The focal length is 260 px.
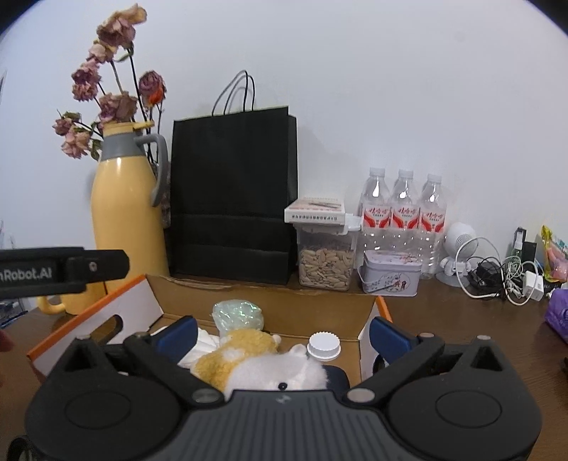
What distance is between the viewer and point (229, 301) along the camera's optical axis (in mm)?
311

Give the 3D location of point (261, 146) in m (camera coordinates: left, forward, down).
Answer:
(0.041, 0.438, -0.192)

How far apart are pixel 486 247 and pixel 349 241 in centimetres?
37.2

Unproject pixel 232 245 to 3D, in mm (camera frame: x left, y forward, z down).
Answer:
(101, 504, -21)

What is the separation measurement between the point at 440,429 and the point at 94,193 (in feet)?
1.68

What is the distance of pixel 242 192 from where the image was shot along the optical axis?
47.3 cm

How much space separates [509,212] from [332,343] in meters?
0.57

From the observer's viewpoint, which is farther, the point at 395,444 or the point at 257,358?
the point at 257,358

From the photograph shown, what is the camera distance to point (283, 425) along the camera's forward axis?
0.05m

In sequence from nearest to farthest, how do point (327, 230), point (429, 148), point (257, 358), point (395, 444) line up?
point (395, 444) → point (257, 358) → point (327, 230) → point (429, 148)

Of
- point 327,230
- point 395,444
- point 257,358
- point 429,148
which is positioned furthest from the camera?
point 429,148

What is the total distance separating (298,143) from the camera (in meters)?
0.53

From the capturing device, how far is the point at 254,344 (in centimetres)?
23.4

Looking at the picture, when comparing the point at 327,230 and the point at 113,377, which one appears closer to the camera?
the point at 113,377

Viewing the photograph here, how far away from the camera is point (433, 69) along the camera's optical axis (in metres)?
0.41

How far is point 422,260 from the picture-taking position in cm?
50.6

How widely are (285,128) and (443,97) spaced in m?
0.38

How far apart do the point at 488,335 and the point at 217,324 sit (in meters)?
0.40

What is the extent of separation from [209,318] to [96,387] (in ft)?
1.04

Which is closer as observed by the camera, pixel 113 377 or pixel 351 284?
pixel 113 377

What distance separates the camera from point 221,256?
516 mm

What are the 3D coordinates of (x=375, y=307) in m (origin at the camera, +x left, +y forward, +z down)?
(-0.106, 0.292, 0.061)

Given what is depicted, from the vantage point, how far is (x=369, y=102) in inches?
18.57
